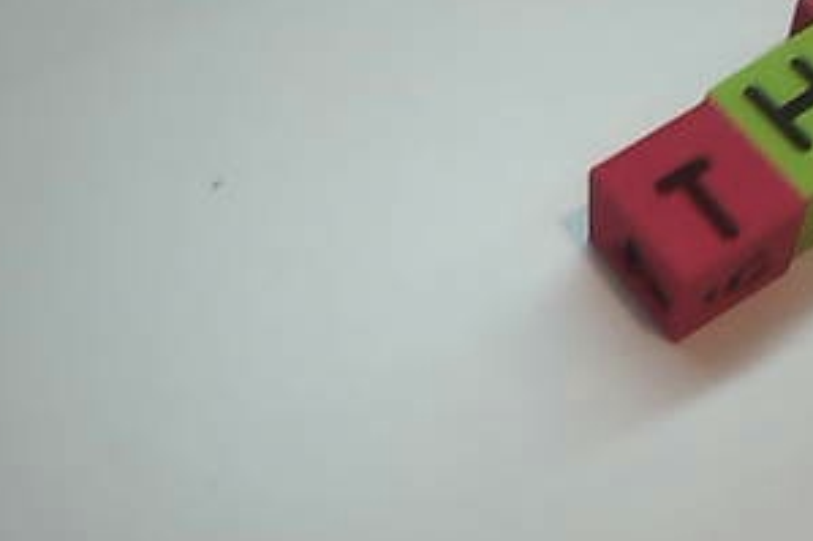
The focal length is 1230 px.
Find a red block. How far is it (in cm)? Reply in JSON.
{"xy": [692, 218], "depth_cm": 39.0}
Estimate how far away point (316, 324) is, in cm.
43.5
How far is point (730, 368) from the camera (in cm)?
41.8
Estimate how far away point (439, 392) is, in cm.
42.0
